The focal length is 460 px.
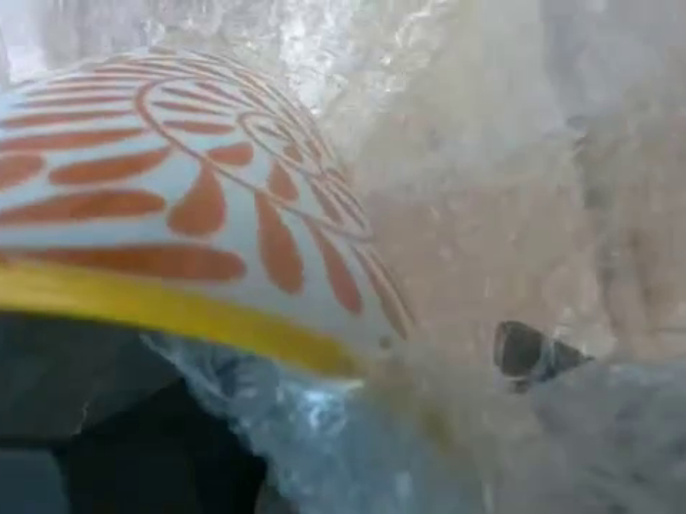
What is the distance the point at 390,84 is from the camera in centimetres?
16.1

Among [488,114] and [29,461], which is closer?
[29,461]

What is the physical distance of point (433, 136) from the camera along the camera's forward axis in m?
0.164

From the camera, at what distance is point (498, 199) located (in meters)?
0.169

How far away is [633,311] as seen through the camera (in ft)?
0.556

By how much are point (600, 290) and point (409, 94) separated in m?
0.100

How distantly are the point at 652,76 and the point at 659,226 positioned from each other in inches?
2.21

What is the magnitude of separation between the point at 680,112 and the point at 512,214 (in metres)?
0.076

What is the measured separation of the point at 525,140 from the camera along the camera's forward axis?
0.166m

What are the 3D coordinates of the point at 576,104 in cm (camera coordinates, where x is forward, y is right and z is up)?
(16.7, 8.5, 5.5)

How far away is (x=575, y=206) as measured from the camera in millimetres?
168

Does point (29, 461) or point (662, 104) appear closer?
point (29, 461)

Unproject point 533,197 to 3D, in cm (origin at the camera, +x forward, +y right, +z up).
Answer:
(16.8, 6.9, 2.2)

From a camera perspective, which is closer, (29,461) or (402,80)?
(29,461)

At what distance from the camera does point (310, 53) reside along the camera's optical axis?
0.517 ft

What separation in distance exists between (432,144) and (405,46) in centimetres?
3.5

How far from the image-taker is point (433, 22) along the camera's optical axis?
0.525 ft

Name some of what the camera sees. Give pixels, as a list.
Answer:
- mug [160, 187]
